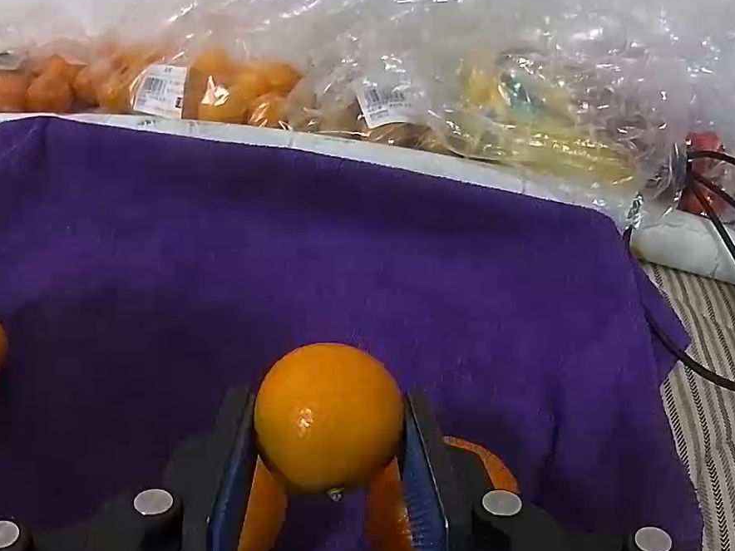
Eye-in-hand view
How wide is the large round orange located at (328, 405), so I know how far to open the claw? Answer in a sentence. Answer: The true width of the large round orange located at (328, 405) is 3.0 centimetres.
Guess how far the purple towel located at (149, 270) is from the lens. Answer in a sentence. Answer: The picture puts the purple towel located at (149, 270) at a depth of 22.6 centimetres.
